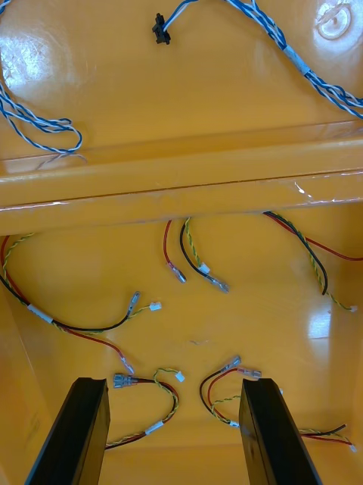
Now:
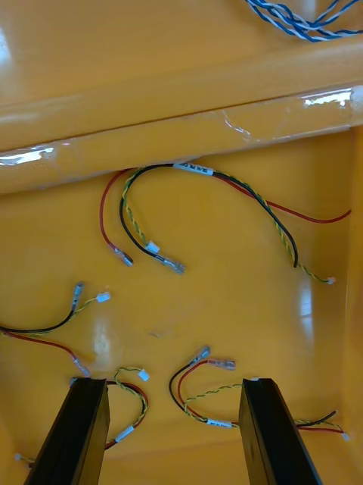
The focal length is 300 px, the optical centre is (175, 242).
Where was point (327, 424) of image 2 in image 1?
[337, 436]
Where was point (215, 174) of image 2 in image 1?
[265, 213]
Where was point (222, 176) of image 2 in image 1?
[271, 214]
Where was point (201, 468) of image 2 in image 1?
[220, 465]
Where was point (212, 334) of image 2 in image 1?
[244, 346]
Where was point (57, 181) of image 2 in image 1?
[157, 220]
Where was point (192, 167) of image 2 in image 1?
hidden
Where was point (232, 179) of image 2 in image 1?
[279, 217]
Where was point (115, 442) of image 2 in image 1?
[144, 434]
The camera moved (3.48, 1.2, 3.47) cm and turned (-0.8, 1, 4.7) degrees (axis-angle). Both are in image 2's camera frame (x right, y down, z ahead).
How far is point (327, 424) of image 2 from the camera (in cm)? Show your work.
Same point in image 1: (337, 436)
Lens distortion: small
Without the rotation = (337, 436) rotated by (0.8, -1, -4.7) degrees = (344, 415)
Shift in x = 344 − 327 = 17 px
Pixels from centre = 344 − 175 = 169 px
Depth = (focal length × move right − pixels from centre × move ahead) / shift = (300 × 3.48 − 169 × 3.47) / 17 = (1044 − 586.43) / 17 = 457.57 / 17 = 26.9 cm
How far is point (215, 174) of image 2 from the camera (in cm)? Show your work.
Same point in image 1: (265, 213)
Lens distortion: small
Without the rotation = (265, 213) rotated by (0.8, -1, -4.7) degrees = (257, 202)
Shift in x = 257 − 215 = 42 px
Pixels from centre = 257 − 175 = 82 px
Depth = (focal length × move right − pixels from centre × move ahead) / shift = (300 × 3.48 − 82 × 3.47) / 42 = (1044 − 284.54) / 42 = 759.46 / 42 = 18.1 cm
